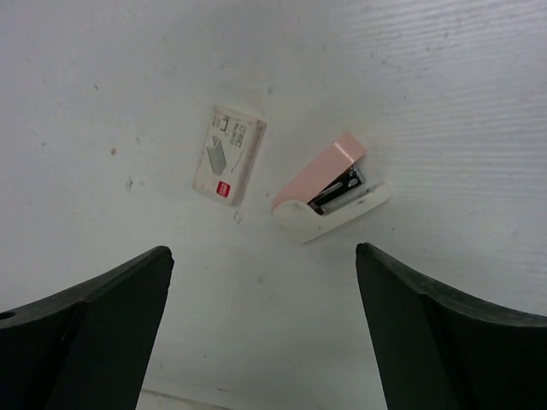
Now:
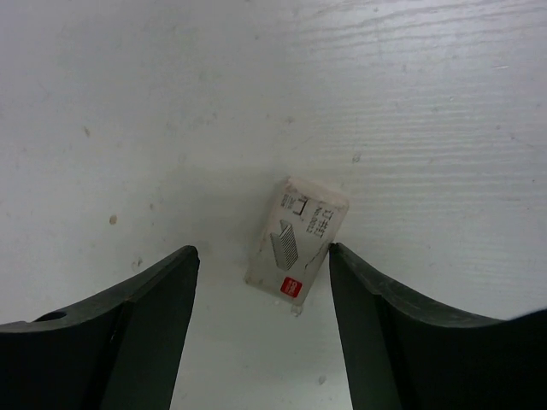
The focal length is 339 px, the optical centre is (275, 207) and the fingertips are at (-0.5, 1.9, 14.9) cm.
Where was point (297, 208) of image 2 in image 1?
[222, 126]
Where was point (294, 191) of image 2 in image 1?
[219, 113]
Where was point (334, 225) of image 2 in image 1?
[248, 136]
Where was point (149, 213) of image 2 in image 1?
[135, 145]
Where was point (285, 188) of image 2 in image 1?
[213, 111]
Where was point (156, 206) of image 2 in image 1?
[140, 138]
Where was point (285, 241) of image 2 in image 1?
[217, 152]
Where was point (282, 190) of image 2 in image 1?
[212, 113]
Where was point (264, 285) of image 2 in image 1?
[205, 189]
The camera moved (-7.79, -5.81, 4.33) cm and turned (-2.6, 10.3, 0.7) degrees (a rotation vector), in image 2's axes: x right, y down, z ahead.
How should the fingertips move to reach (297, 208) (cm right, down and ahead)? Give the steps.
Match in image 1: (222, 126)
Lens distortion: small
With the camera's turn undone = (222, 126) rotated by (2.6, -10.3, -0.7) degrees = (155, 106)
Disparity in x = 155 − 297 = -142 px
Pixels from centre = 155 − 275 = -120 px
Depth = (focal length × move right − pixels from centre × move ahead) / disparity = (339 × (-7.79) − (-120) × 4.33) / (-142) = (-2640.81 − (-519.6)) / (-142) = -2121.21 / (-142) = 14.9 cm
Right of the camera = (x − centre x) × depth / focal length = (297 − 275) × 14.9 / 339 = 1.0 cm
Down from the camera = (y − centre y) × depth / focal length = (208 − 207) × 14.9 / 339 = 0.0 cm
From the fingertips = (right, down, depth) − fingertips = (1.0, 0.0, 14.9) − (-0.5, 1.9, 14.9) = (1.5, -1.9, 0.0) cm
Between the fingers? maybe
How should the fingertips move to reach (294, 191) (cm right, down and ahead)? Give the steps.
Match in image 1: (219, 113)
Lens distortion: small
With the camera's turn undone = (219, 113) rotated by (2.6, -10.3, -0.7) degrees = (151, 92)
Disparity in x = 151 − 294 = -143 px
Pixels from centre = 151 − 275 = -124 px
Depth = (focal length × move right − pixels from centre × move ahead) / disparity = (339 × (-7.79) − (-124) × 4.33) / (-143) = (-2640.81 − (-536.92)) / (-143) = -2103.89 / (-143) = 14.7 cm
Right of the camera = (x − centre x) × depth / focal length = (294 − 275) × 14.7 / 339 = 0.8 cm
Down from the camera = (y − centre y) × depth / focal length = (191 − 207) × 14.7 / 339 = -0.7 cm
From the fingertips = (right, down, depth) − fingertips = (0.8, -0.7, 14.7) − (-0.5, 1.9, 14.9) = (1.3, -2.6, -0.2) cm
Between the fingers? no
